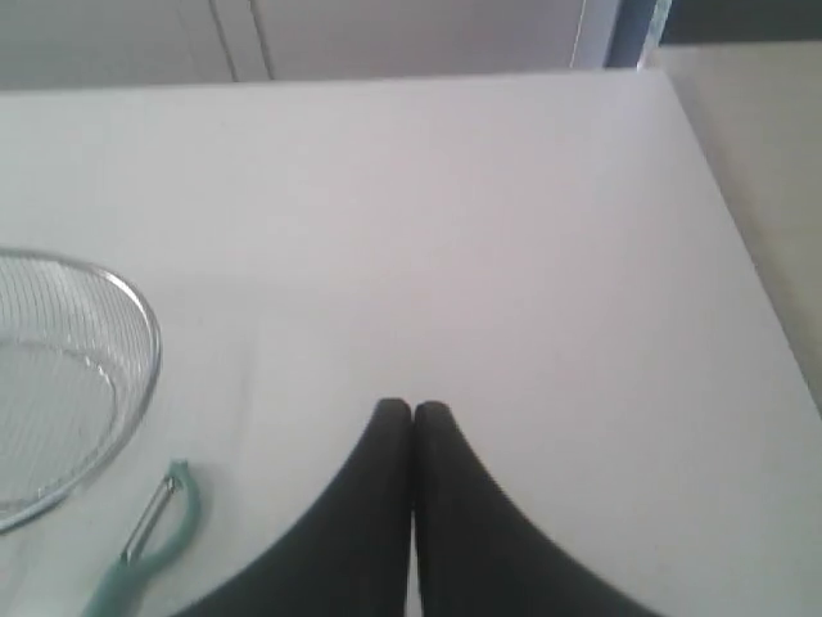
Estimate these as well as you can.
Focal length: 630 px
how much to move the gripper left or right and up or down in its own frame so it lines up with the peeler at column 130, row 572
The in-plane displacement from the gripper axis to the peeler at column 130, row 572 amounts to 16.1 cm to the left and 21.3 cm down.

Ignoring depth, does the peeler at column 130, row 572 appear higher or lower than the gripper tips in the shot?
In the shot, the peeler at column 130, row 572 appears lower than the gripper tips.

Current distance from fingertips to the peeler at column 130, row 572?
The peeler at column 130, row 572 lies roughly 32.6 cm from the fingertips.

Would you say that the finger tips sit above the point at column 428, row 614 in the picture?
Yes.

